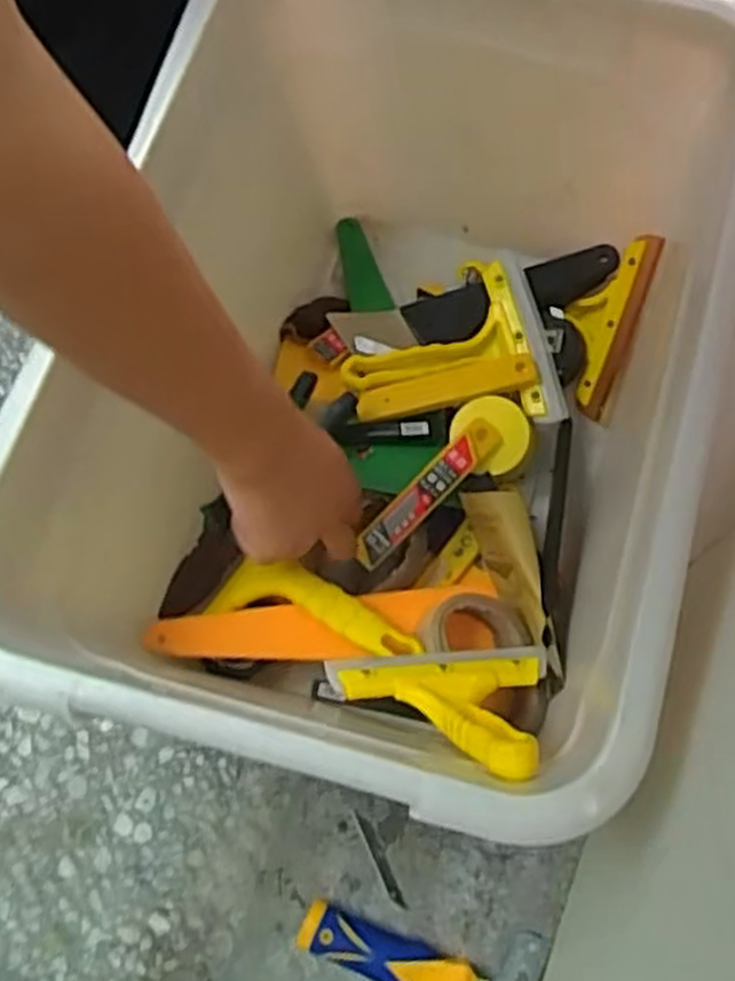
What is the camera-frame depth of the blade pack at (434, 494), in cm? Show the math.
Edges: (356, 561), (491, 426)
Actual size across the line of sight ≈ 13.6 cm
Size in pixels = sqrt((491 - 356)^2 + (561 - 426)^2) = 191 px
Focal length ≈ 890 px
Depth = focal length * actual size / size in pixels = 890 * 13.6 / 191 = 63.4 cm
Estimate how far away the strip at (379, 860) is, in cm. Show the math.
Edges: (358, 811), (402, 910)
Actual size across the line of sight ≈ 7.5 cm
Size in pixels = sqrt((402 - 358)^2 + (910 - 811)^2) = 108 px
Depth = focal length * actual size / size in pixels = 890 * 7.5 / 108 = 61.8 cm
